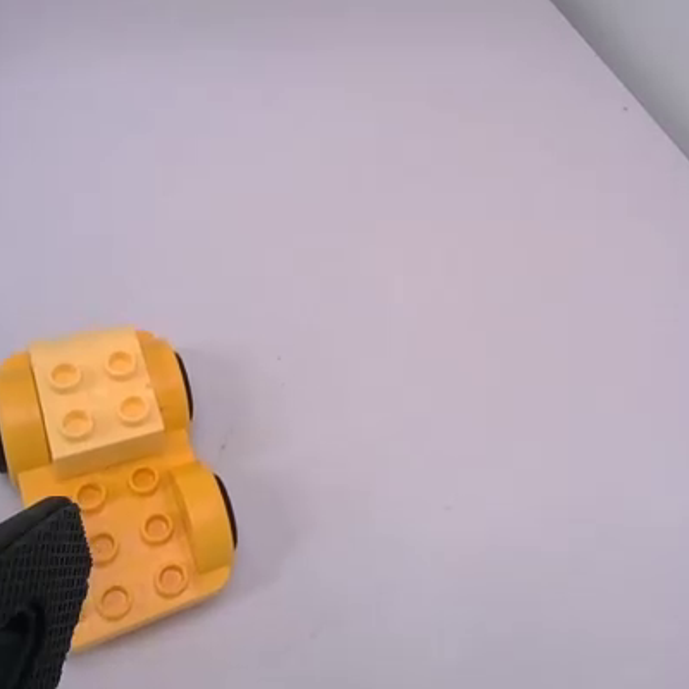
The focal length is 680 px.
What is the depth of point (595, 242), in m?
0.391
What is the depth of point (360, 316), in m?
0.303
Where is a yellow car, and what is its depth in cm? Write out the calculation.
Position in the image: (112, 481)
Endpoints: (60, 340), (171, 613)
Apparent size = sqrt((171 - 60)^2 + (613 - 340)^2) = 295 px
Real size: about 8.9 cm
Depth = focal length * real size / apparent size = 680 * 8.9 / 295 = 20.5 cm
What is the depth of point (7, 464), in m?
0.205
